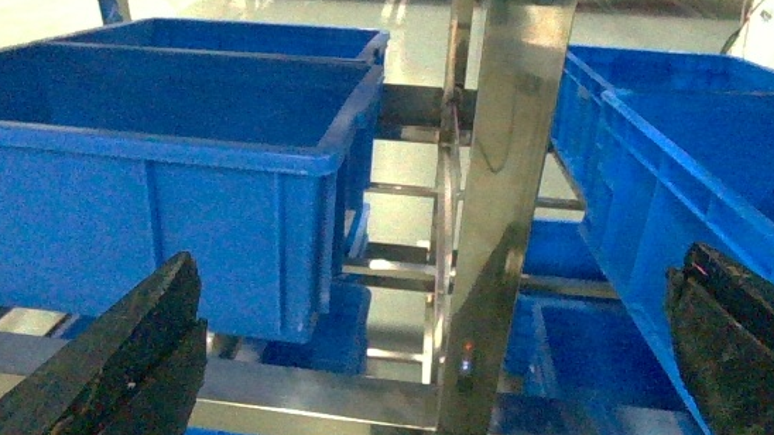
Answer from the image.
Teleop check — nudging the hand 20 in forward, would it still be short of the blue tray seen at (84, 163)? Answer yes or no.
No
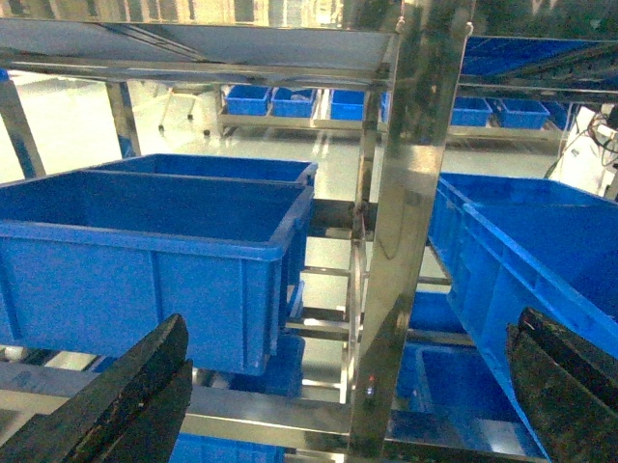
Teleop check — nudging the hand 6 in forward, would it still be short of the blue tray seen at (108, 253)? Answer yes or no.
Yes
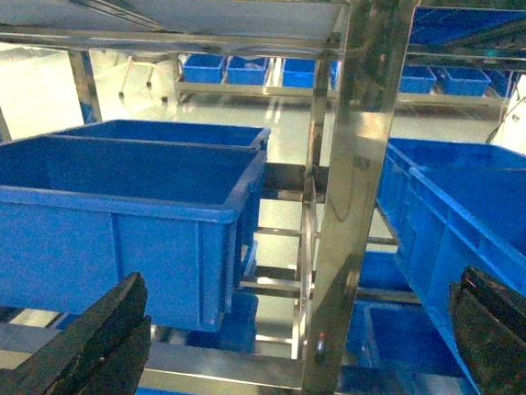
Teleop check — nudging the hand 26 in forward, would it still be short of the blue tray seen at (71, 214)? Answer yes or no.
No
